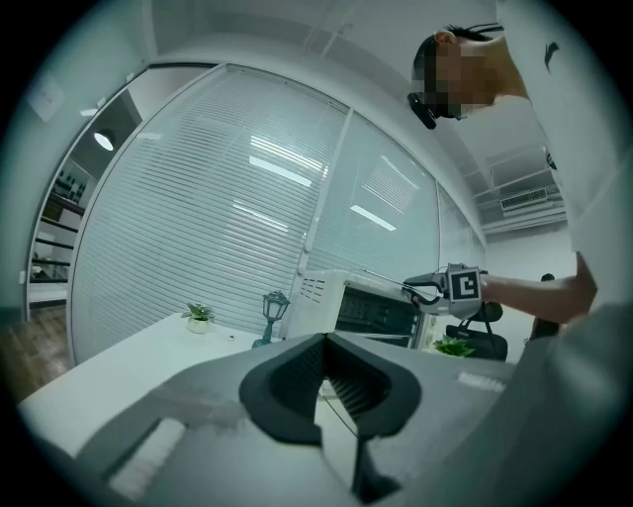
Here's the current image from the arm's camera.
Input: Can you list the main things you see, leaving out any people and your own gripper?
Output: White table, potted plants, lantern-shaped ornament, white oven-like appliance, another gripper device, black chair, window blinds, shelves.
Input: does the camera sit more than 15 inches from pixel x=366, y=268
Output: Yep
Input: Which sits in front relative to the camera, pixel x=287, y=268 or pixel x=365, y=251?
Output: Pixel x=287, y=268
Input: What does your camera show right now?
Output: A person in a white top reaches a gripper device toward a white appliance on a white table, in a room with glass partitions and blinds.
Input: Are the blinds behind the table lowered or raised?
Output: The blinds are lowered.
